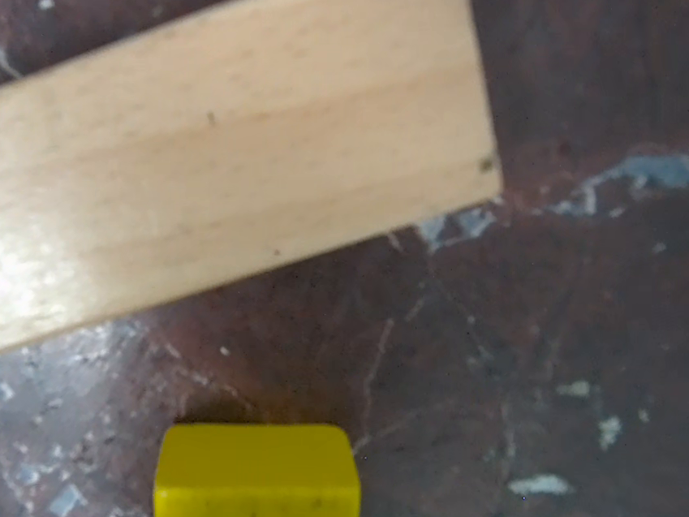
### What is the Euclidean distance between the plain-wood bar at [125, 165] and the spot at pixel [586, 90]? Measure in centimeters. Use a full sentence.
Measured point to point, the plain-wood bar at [125, 165] and the spot at pixel [586, 90] are 6.3 cm apart.

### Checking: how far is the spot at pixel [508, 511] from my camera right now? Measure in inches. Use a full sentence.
In camera coordinates, the spot at pixel [508, 511] has a depth of 4.1 in.

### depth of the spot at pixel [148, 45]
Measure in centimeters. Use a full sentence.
From the viewpoint of this photo, the spot at pixel [148, 45] is 5.7 cm away.

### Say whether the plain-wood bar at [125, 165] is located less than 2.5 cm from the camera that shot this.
no

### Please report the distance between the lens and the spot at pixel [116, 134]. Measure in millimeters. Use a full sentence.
The camera is separated from the spot at pixel [116, 134] by 60 mm.

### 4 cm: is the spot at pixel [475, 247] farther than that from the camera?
yes

